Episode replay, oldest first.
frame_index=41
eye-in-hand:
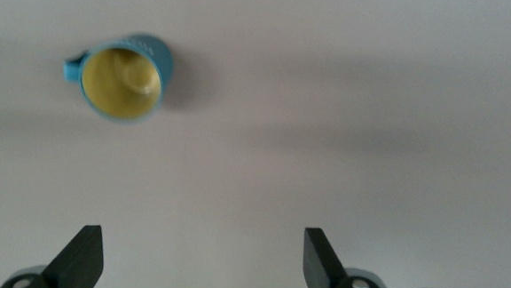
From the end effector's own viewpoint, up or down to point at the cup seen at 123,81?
up
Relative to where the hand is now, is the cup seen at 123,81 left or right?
left
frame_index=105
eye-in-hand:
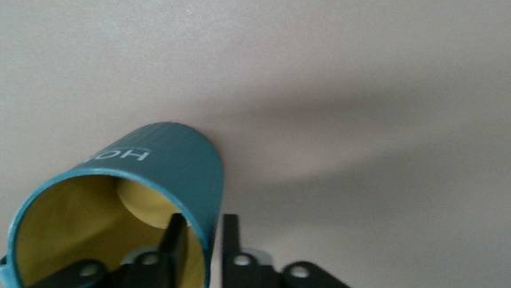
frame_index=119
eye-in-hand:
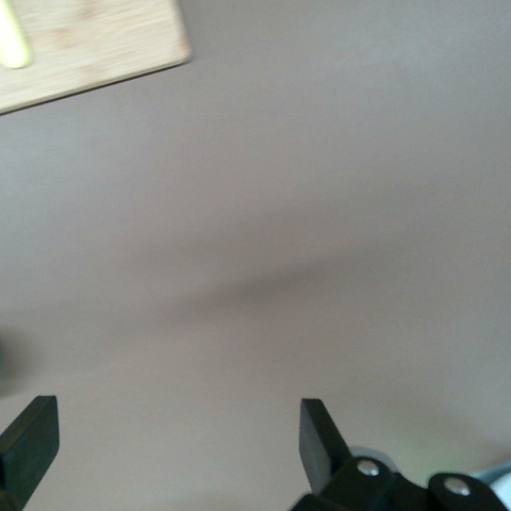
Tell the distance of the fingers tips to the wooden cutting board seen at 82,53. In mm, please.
about 369 mm
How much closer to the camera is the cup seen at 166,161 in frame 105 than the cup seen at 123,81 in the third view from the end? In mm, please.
275 mm
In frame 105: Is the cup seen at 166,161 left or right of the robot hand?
left
